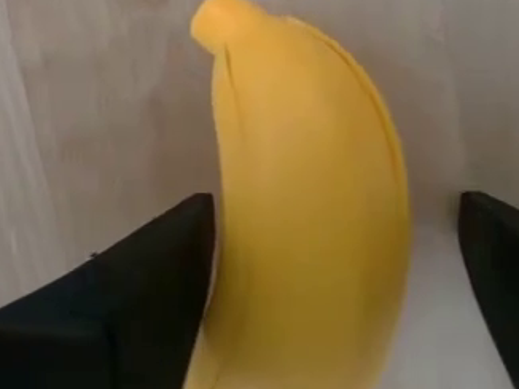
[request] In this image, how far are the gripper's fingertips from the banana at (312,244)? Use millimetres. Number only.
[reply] 18
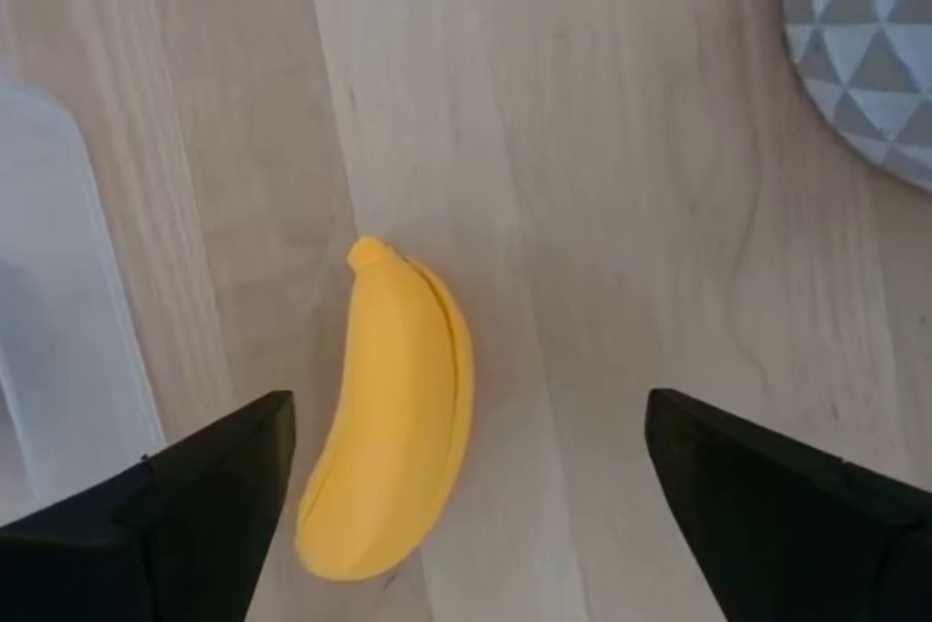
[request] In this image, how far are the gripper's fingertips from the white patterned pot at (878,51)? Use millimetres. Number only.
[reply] 118
